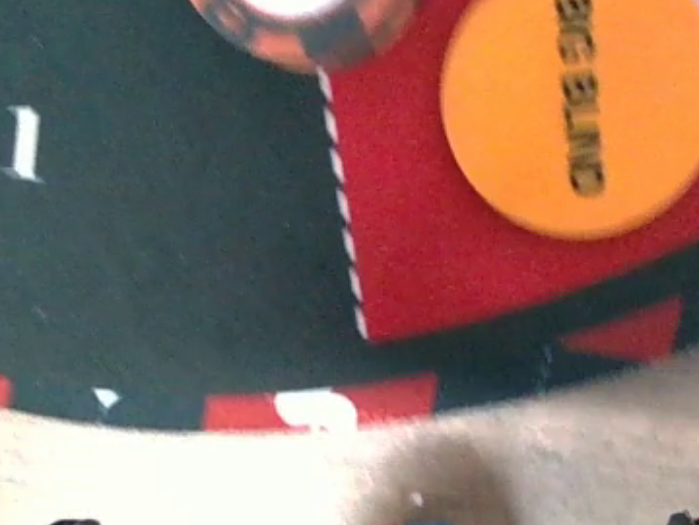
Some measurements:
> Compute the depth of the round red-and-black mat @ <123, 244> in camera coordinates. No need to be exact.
15 cm.
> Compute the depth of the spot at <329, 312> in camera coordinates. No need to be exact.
15 cm.
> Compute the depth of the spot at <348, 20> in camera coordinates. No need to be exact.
13 cm.
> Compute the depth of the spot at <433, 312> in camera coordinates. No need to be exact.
14 cm.
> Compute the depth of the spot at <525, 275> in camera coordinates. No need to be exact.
14 cm.
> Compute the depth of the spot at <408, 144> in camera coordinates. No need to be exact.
14 cm.
